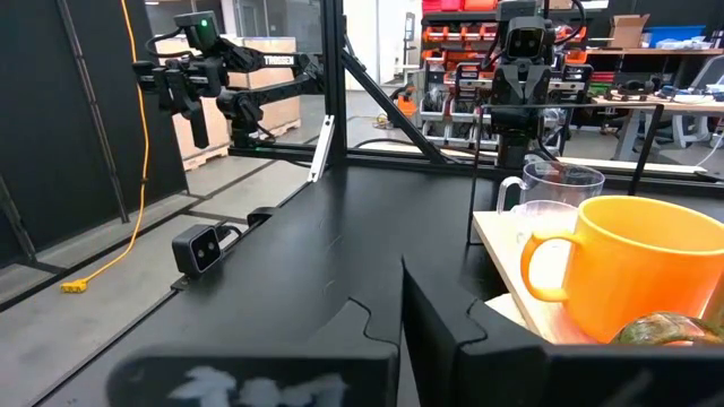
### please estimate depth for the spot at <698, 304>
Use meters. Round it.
I'd estimate 0.22 meters.

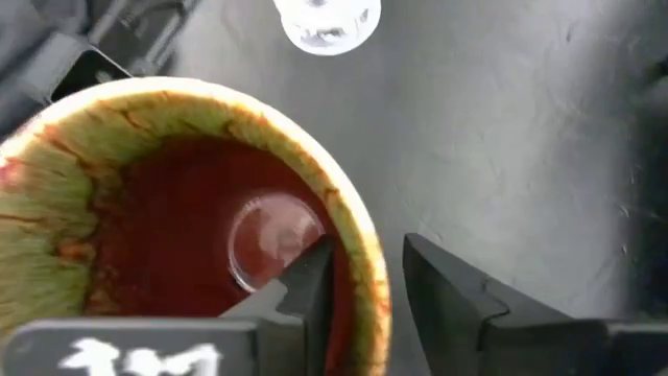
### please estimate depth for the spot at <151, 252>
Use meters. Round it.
I'd estimate 0.13 meters.

